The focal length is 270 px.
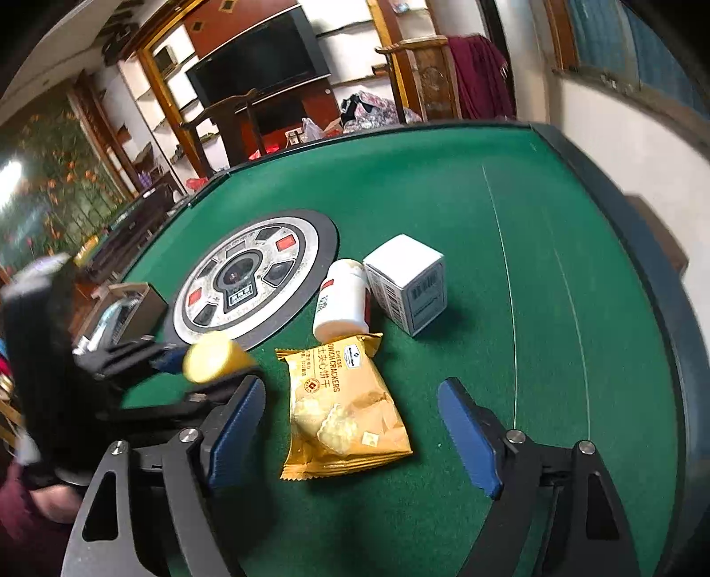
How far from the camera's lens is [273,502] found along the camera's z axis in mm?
124

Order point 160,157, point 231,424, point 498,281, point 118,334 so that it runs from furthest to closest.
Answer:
point 160,157
point 118,334
point 498,281
point 231,424

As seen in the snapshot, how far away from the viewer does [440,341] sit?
0.536ft

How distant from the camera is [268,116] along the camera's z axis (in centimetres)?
188.2

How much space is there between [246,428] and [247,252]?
0.25 m

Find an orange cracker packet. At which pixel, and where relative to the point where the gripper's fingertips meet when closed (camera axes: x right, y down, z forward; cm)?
[342,411], offset (-0.5, 1.4, -0.5)

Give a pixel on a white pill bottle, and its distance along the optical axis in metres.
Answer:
(342, 300), 0.163 metres

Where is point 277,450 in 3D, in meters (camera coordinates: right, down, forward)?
(-0.045, 0.088, 0.146)

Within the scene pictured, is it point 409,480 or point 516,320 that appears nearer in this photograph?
point 409,480

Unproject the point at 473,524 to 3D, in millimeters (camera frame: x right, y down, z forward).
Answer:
(59, 106, 90)

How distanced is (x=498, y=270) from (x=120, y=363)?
28.6 centimetres

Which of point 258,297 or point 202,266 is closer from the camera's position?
point 258,297

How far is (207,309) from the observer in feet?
0.84

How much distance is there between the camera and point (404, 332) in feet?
0.58

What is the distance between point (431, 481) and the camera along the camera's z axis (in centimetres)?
11.2

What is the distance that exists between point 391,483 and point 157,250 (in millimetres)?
583

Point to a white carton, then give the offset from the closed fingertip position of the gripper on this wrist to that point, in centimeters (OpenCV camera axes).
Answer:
(408, 282), offset (2.9, -4.9, 1.0)

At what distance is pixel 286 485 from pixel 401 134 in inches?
21.93

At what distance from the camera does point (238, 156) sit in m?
1.01

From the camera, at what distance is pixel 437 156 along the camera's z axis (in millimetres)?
340
